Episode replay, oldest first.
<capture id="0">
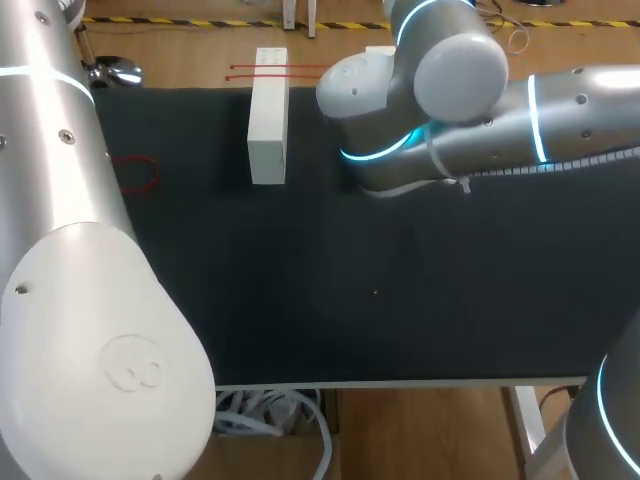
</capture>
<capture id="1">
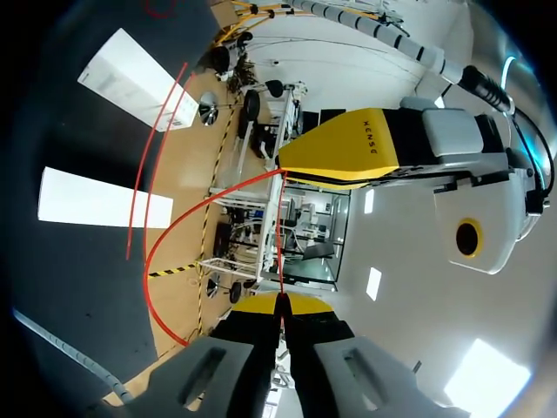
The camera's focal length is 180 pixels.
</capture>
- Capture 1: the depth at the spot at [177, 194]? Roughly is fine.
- 143 centimeters
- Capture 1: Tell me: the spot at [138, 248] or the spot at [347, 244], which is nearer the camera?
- the spot at [138, 248]
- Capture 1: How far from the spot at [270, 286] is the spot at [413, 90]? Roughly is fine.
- 525 centimeters
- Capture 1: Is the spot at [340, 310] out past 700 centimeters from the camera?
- no
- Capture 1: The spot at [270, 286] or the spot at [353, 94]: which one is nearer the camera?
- the spot at [353, 94]
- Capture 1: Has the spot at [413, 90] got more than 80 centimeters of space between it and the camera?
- yes
